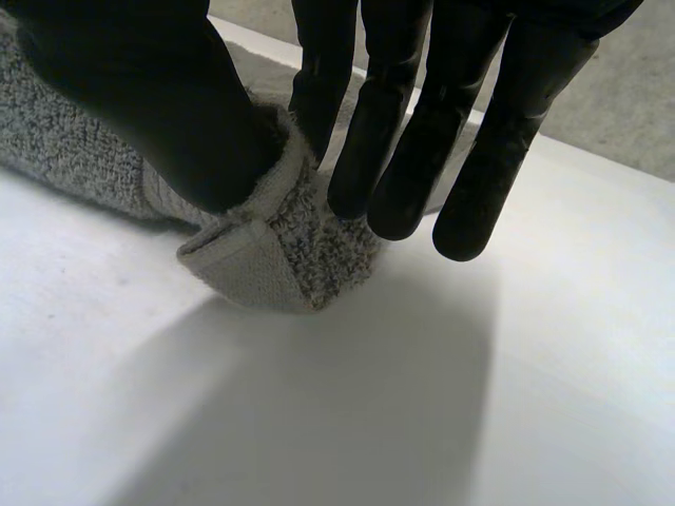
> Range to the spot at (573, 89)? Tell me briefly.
The spot at (573, 89) is at a depth of 565mm.
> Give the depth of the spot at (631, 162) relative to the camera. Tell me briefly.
From the lens, the spot at (631, 162) is about 574mm away.
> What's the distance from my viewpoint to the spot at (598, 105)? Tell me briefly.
Measured from the camera, the spot at (598, 105) is 563mm away.
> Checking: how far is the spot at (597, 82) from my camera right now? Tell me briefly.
The spot at (597, 82) sits 552mm from the camera.
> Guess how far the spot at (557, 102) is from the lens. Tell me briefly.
The estimated depth of the spot at (557, 102) from the camera is 580mm.
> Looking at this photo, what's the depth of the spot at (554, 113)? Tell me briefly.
Relative to the camera, the spot at (554, 113) sits at a depth of 587mm.
